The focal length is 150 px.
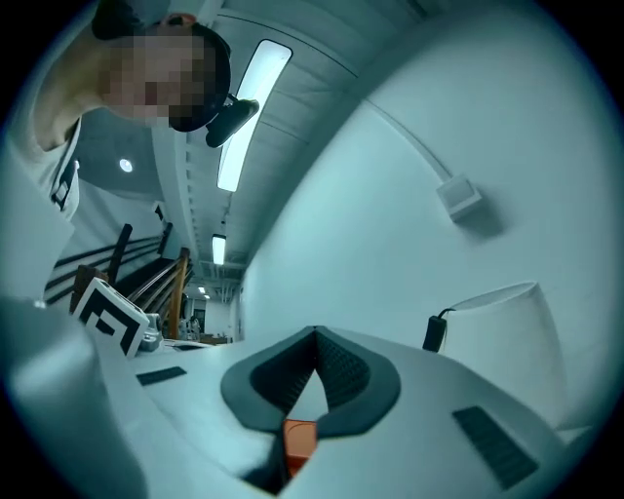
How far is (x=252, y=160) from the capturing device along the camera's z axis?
132.3cm

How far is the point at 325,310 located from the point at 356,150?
0.795m

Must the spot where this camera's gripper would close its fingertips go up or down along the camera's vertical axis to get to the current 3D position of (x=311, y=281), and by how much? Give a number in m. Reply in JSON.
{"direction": "down", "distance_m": 0.099}

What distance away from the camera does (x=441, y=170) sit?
12.11 inches

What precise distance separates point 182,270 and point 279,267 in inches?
90.14

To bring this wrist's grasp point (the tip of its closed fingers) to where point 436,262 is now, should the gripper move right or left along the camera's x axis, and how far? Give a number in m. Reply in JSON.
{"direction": "right", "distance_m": 0.311}

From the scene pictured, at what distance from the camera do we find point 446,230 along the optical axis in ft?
0.985

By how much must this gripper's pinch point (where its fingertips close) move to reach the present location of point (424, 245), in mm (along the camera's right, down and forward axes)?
(299, -76, 239)

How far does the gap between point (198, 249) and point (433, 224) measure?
3.898 m

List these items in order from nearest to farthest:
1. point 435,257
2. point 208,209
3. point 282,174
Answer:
1. point 435,257
2. point 282,174
3. point 208,209

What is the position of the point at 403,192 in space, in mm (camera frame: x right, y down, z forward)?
(280, -198, 417)

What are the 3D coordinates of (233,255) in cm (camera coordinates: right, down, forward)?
(-194.2, 5.3, 320.1)

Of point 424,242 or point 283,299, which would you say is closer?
point 424,242

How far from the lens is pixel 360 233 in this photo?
557 mm

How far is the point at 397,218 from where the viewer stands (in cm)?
42.9

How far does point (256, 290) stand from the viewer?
6.334 ft

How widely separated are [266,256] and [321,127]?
4.845 ft

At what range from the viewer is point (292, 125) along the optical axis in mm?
1056

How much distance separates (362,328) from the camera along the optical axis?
47.1cm

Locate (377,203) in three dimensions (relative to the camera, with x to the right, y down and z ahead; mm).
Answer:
(224, -184, 500)

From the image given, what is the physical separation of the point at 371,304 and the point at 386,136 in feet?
2.167

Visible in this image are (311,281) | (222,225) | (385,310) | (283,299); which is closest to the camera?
(385,310)

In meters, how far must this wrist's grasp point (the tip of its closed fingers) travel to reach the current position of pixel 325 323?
0.604

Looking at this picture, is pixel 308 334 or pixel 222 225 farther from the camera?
pixel 222 225

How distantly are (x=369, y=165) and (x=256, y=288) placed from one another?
1.951 metres

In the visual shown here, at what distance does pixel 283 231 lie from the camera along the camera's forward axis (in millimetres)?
1342

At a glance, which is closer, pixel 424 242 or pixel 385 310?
pixel 424 242
